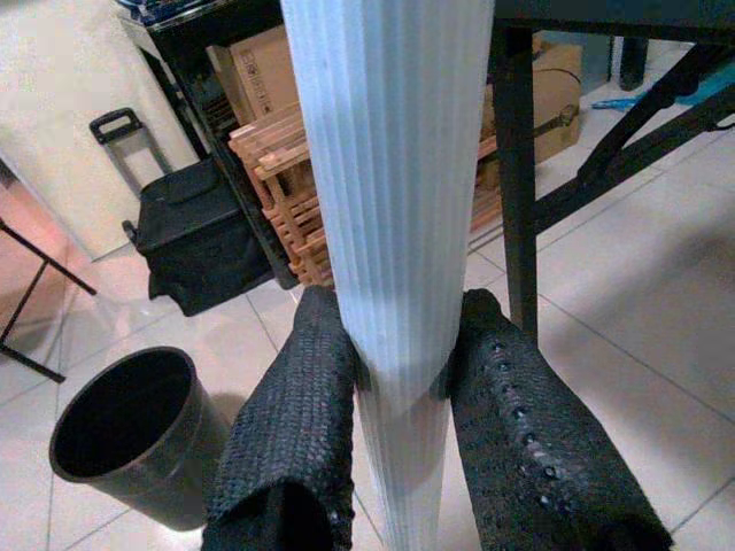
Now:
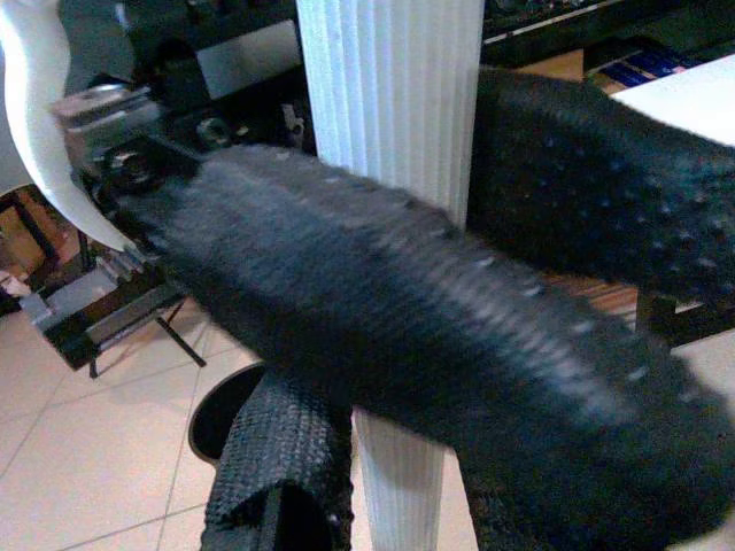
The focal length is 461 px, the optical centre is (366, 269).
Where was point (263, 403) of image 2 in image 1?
on the gripper
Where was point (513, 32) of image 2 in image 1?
out of view
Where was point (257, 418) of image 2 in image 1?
on the gripper
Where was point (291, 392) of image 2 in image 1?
on the gripper
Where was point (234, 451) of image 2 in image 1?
on the gripper
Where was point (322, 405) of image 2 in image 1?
on the gripper
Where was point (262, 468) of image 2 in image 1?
on the gripper
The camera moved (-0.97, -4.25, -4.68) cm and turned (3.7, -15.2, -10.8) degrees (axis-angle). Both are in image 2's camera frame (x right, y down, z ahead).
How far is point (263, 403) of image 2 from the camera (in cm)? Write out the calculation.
Same point in image 1: it moves with the camera, so can't triangulate
Estimated depth ≈ 6.6 cm
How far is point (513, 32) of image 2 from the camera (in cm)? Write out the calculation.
Same point in image 1: out of view, so can't triangulate
Estimated depth ≈ 89.7 cm
